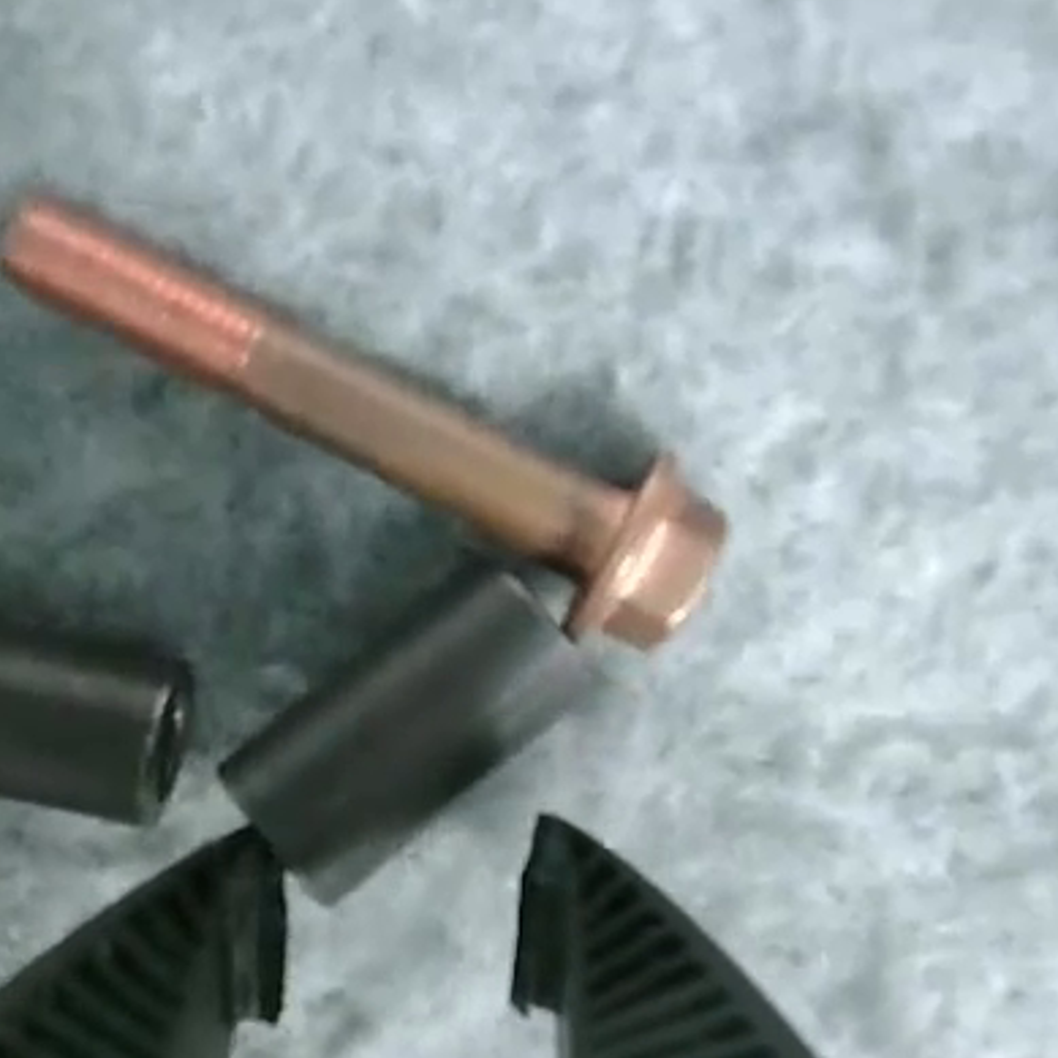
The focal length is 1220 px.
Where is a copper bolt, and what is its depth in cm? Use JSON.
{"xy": [344, 414], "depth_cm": 11.8}
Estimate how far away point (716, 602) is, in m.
0.126
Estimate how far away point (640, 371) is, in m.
0.122
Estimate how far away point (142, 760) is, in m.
0.119
